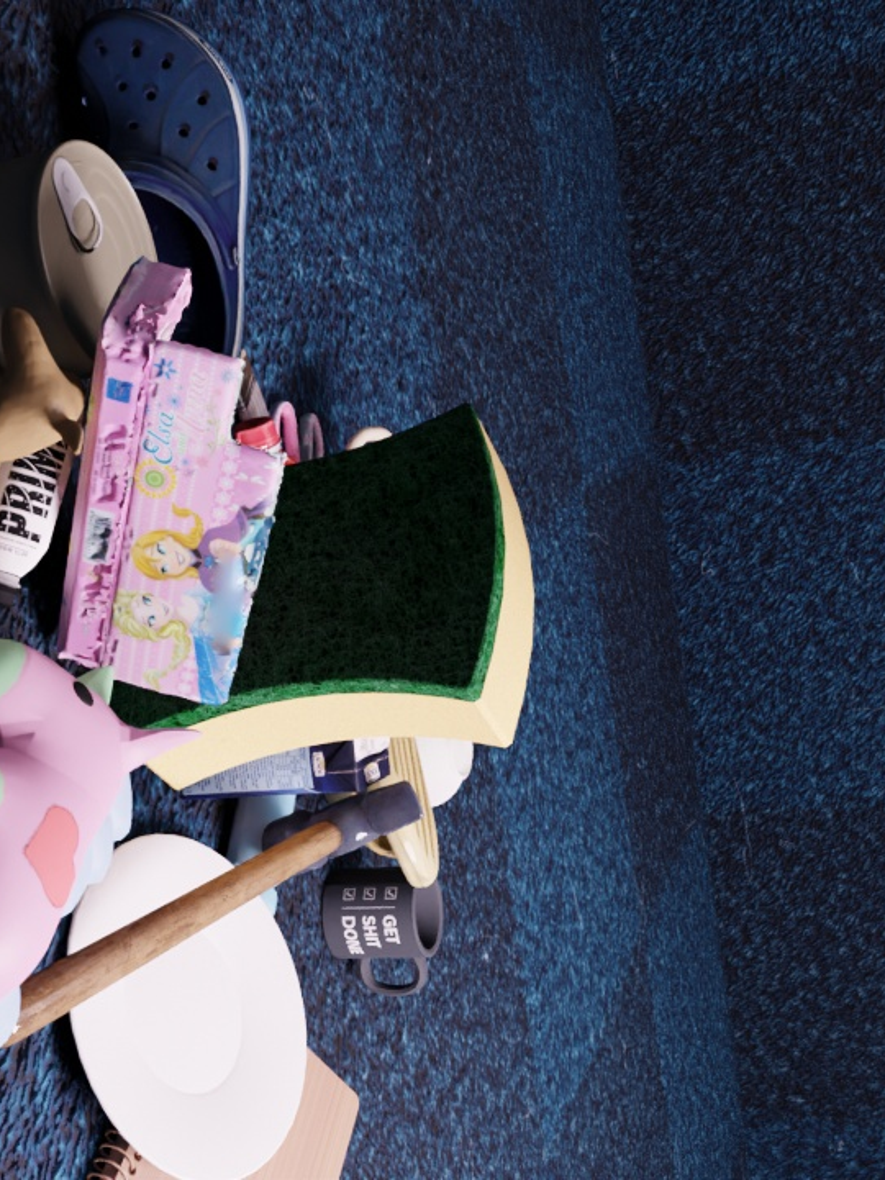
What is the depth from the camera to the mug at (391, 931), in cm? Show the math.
Edge pixels: (384, 867), (384, 994)
Physical size across the view ≈ 10.1 cm
Size in pixels = 994 - 867 = 127 px
Focal length ≈ 1500 px
Distance from the camera = focal length · physical size / size in pixels = 1500 · 10.1 / 127 = 119.3 cm
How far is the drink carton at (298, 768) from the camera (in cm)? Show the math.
Edge pixels: (181, 791), (389, 767)
Physical size across the view ≈ 13.8 cm
Size in pixels = √((389 - 181)² + (791 - 767)²) = 209 px
Distance from the camera = focal length · physical size / size in pixels = 1500 · 13.8 / 209 = 99.0 cm
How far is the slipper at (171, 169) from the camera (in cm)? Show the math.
Edge pixels: (90, 19), (240, 352)
Physical size across the view ≈ 22.7 cm
Size in pixels = √((240 - 90)² + (352 - 19)²) = 365 px
Distance from the camera = focal length · physical size / size in pixels = 1500 · 22.7 / 365 = 93.3 cm
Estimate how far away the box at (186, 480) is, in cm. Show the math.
Edge pixels: (189, 275), (115, 676)
Physical size across the view ≈ 22.1 cm
Size in pixels = √((189 - 115)² + (676 - 275)²) = 408 px
Distance from the camera = focal length · physical size / size in pixels = 1500 · 22.1 / 408 = 81.2 cm
